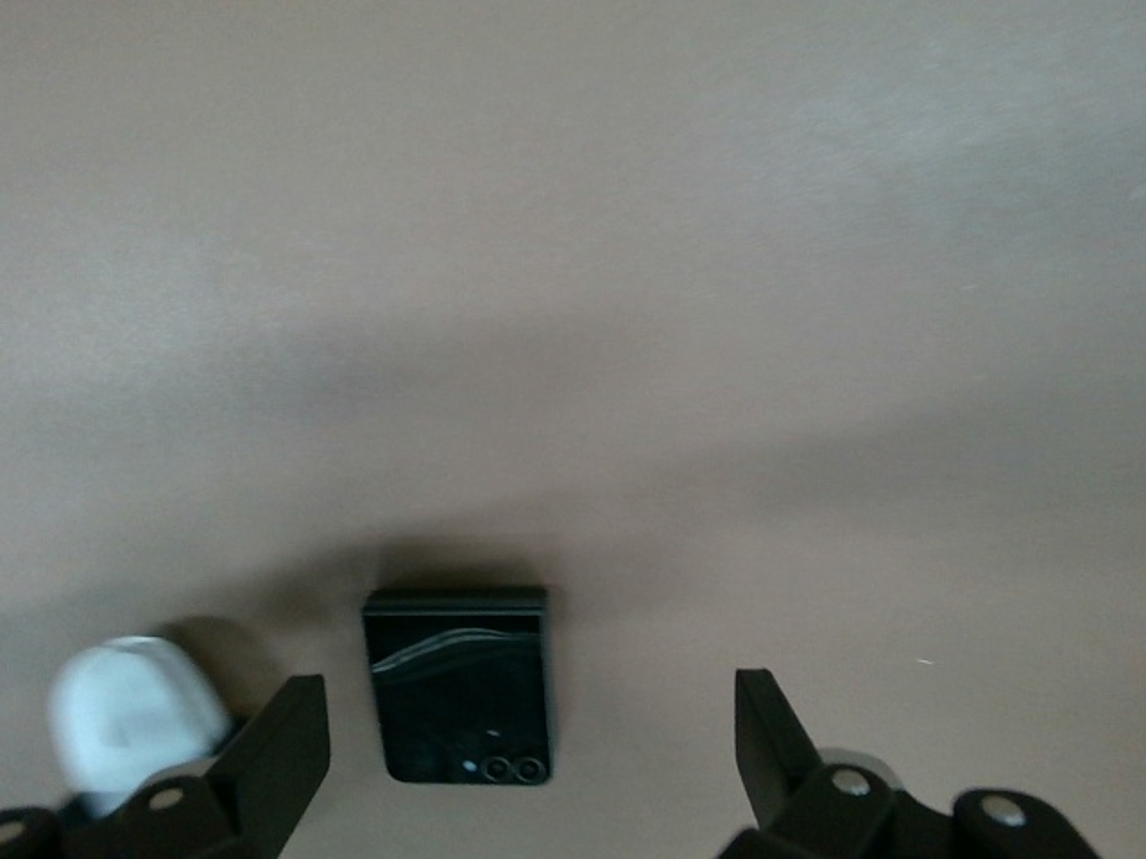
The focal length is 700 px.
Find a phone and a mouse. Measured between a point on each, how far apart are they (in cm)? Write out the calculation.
Phone: pixel (457, 684), depth ≈ 26.1 cm
Mouse: pixel (122, 714), depth ≈ 25.7 cm
Difference in the image plane ≈ 12.6 cm
Depth difference = 26.1 − 25.7 = 0.4 cm
Total distance = √(difference in the image plane² + depth difference²) = √(12.6² + 0.4²) = 12.6 cm
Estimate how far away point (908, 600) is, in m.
0.26
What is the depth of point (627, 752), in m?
0.29
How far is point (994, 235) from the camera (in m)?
0.23
